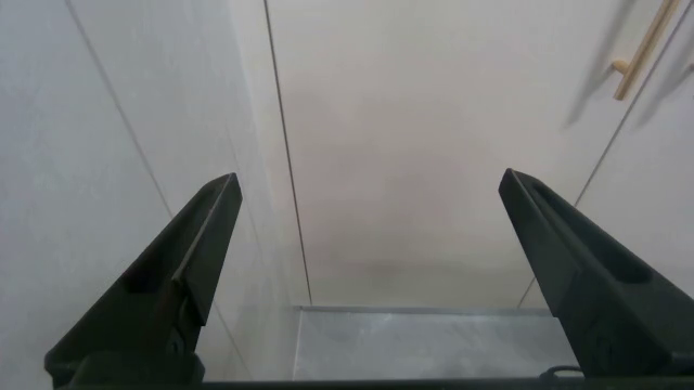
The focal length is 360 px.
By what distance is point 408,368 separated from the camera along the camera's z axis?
2.372 feet

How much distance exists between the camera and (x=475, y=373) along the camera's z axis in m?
0.73

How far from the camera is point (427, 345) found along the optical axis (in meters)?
0.76

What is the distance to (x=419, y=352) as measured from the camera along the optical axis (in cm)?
74.5
